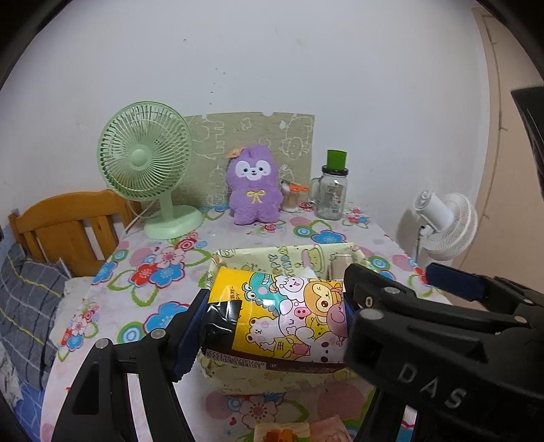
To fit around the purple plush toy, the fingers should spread 4.7 in.
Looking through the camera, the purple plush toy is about 19.8 in away.
